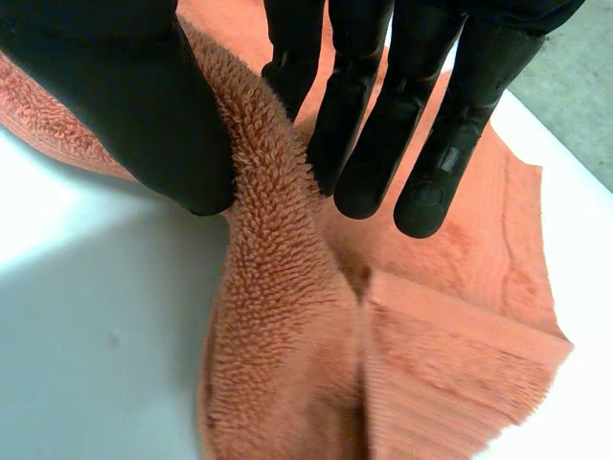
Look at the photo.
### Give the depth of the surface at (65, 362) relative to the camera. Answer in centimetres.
Approximately 10.9 centimetres.

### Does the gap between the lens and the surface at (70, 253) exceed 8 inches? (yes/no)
No

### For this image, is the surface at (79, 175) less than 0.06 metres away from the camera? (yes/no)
No

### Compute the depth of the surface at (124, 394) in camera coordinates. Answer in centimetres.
I'd estimate 11.2 centimetres.

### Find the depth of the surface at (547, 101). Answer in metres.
I'd estimate 0.557 metres.

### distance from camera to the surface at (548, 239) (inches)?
That's 13.0 inches.

